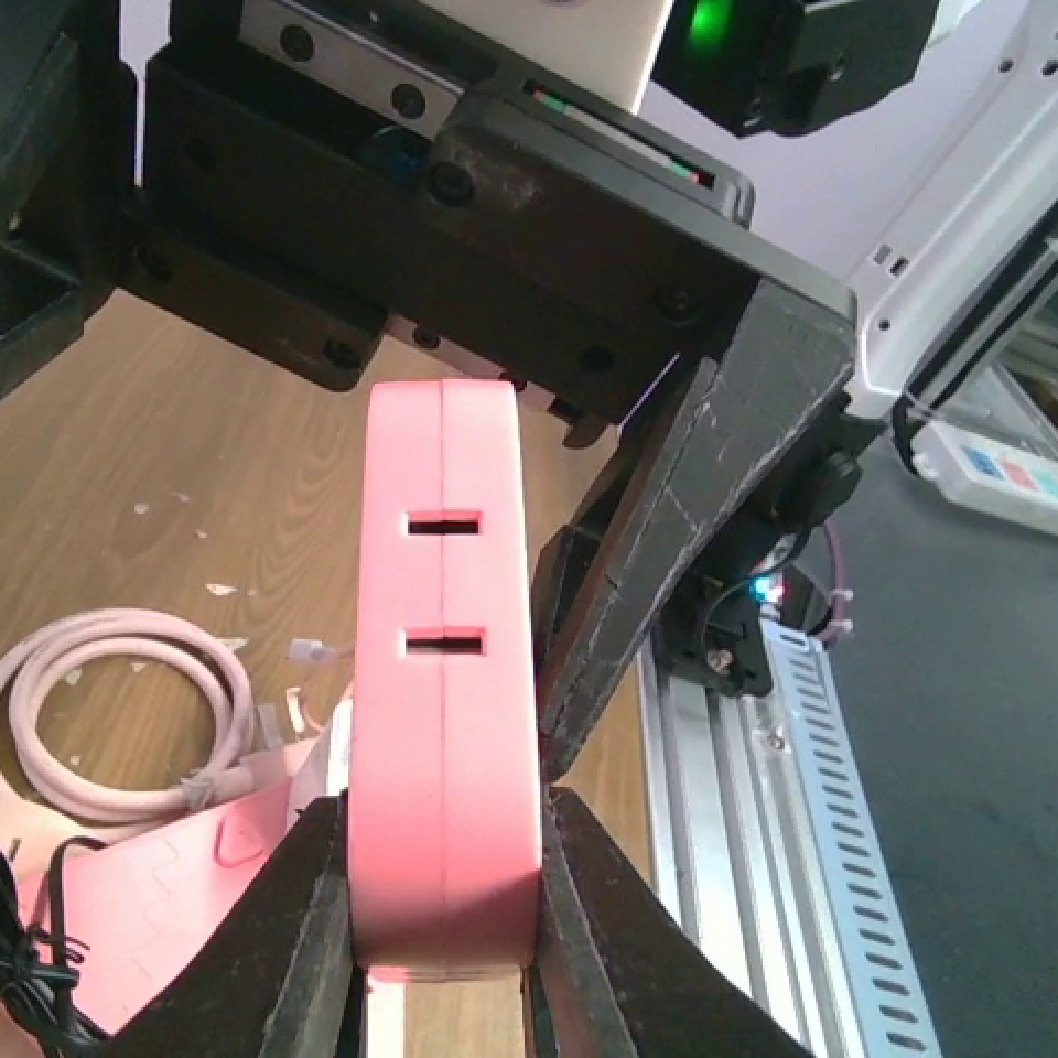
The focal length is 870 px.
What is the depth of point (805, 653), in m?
0.53
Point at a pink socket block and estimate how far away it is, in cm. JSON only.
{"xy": [441, 792], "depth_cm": 7.3}
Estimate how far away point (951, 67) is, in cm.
63.7
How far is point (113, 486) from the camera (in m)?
0.43
